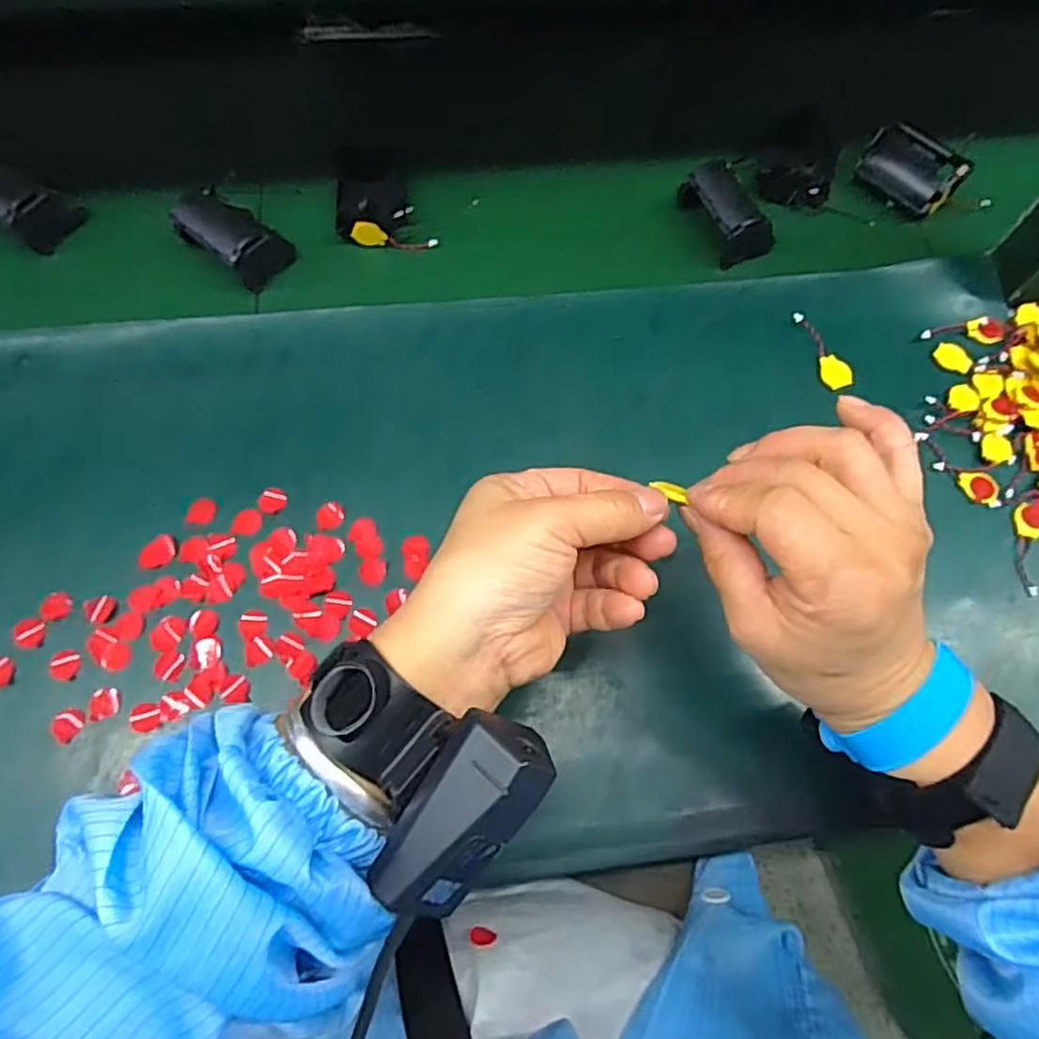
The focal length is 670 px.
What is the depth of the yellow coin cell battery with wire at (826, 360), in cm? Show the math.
Edges: (791, 316), (854, 385)
Actual span ~ 6.3 cm
Span in pixels = sqrt((854 - 791)**2 + (385 - 316)**2) = 93 px
Depth = focal length * actual span / span in pixels = 670 * 6.3 / 93 = 45.4 cm
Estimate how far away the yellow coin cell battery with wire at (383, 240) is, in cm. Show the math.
Edges: (349, 231), (437, 247)
Actual span ~ 6.4 cm
Span in pixels = sqrt((437 - 349)**2 + (247 - 231)**2) = 89 px
Depth = focal length * actual span / span in pixels = 670 * 6.4 / 89 = 48.2 cm
